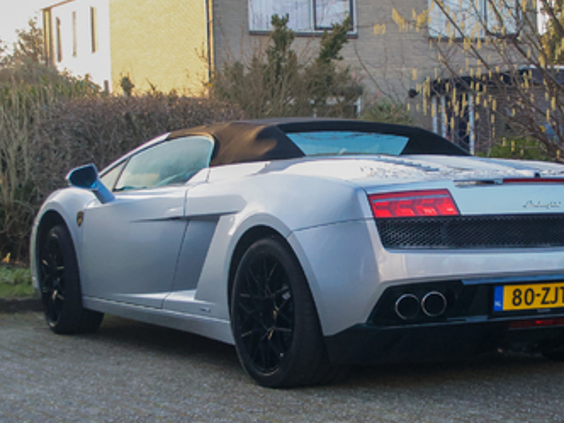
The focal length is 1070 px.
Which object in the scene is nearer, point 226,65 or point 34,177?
point 34,177

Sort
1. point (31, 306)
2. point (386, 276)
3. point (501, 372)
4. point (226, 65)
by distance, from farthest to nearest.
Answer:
point (226, 65), point (31, 306), point (501, 372), point (386, 276)

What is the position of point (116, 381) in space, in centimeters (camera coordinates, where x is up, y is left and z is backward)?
(-87, 84, -554)

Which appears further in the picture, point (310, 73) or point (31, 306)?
point (310, 73)

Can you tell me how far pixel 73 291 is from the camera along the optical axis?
714cm

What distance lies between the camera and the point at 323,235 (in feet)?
15.6

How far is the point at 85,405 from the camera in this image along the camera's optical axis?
4.94 metres

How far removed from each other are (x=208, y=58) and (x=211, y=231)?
1705cm

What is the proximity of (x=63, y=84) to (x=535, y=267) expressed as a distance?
31.0 ft

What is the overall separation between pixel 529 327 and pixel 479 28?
18.2 ft

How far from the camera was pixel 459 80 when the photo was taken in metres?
10.0

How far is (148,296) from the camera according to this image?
244 inches

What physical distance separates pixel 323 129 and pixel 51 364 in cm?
202

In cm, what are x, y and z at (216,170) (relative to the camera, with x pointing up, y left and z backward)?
(22, 36, -594)

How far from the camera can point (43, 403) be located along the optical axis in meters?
4.99

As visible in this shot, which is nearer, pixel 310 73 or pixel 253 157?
pixel 253 157

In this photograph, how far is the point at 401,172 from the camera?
4.89 meters

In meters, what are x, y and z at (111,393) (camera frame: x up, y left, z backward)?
(-0.87, 0.82, -5.21)

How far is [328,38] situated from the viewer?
59.4 feet

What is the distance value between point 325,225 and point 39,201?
695 cm

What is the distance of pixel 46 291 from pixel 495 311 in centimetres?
380

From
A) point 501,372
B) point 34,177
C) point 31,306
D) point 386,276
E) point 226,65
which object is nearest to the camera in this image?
point 386,276

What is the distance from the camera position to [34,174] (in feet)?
36.3
